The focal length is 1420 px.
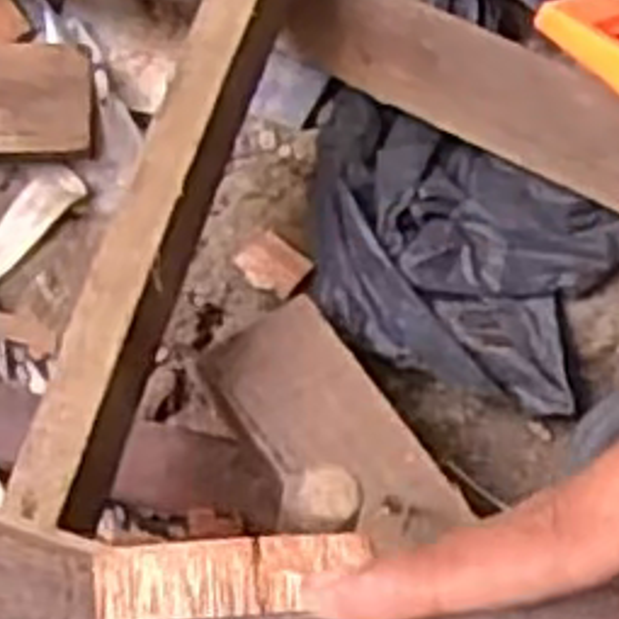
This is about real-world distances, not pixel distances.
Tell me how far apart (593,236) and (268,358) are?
7.20 inches

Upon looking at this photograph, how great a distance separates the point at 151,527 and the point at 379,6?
296 millimetres

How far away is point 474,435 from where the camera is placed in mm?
746

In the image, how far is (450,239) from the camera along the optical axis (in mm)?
731

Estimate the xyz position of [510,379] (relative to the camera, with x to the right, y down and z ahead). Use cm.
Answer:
(10.2, 3.5, 73.0)

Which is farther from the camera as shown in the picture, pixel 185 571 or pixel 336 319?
pixel 336 319

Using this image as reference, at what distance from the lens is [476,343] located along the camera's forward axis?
0.730 meters

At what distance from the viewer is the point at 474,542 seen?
10.74 inches

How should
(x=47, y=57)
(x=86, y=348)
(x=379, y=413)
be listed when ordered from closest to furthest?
(x=86, y=348) → (x=379, y=413) → (x=47, y=57)

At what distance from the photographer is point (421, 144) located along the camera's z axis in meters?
0.753

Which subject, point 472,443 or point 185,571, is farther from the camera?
point 472,443

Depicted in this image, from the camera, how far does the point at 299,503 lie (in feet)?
1.709

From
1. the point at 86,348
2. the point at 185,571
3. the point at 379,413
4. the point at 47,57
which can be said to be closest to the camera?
the point at 185,571

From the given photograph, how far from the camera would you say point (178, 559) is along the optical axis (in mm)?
289

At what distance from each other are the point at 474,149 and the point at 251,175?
0.129 meters

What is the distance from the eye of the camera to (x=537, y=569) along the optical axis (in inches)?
10.59

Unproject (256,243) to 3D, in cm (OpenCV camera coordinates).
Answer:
(-2.8, -3.5, 75.2)

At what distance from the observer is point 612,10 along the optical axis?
0.736 m

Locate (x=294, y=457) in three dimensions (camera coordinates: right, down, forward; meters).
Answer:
(-0.007, 0.069, 0.670)

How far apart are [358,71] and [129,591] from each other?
1.663ft

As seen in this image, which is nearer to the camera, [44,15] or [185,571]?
[185,571]

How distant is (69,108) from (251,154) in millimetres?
107

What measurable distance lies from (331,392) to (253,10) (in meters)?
0.188
